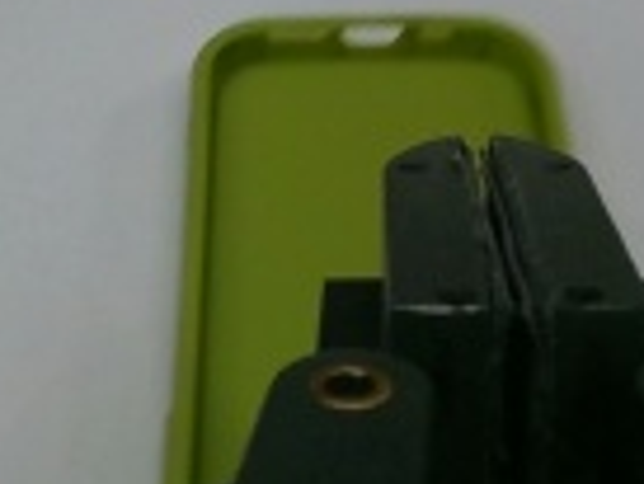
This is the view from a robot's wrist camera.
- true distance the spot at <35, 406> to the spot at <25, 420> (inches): 0.1
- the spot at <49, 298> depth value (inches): 7.6
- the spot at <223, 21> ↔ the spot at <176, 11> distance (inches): 0.4
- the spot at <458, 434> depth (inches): 3.1
